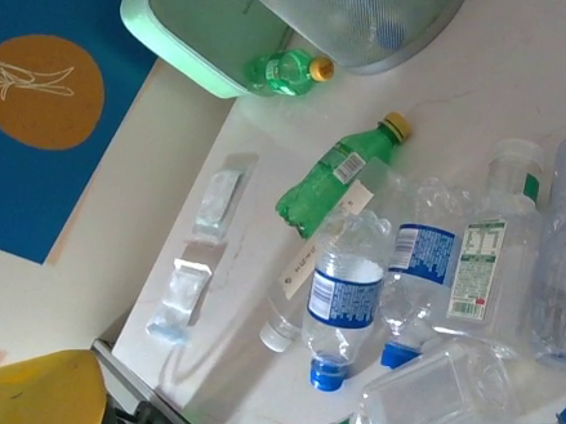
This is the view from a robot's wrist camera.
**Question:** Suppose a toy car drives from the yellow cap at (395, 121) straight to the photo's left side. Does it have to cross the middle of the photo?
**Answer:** yes

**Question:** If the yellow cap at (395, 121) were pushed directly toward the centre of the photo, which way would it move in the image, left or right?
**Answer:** left

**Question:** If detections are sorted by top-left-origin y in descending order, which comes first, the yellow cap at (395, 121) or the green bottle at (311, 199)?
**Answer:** the green bottle

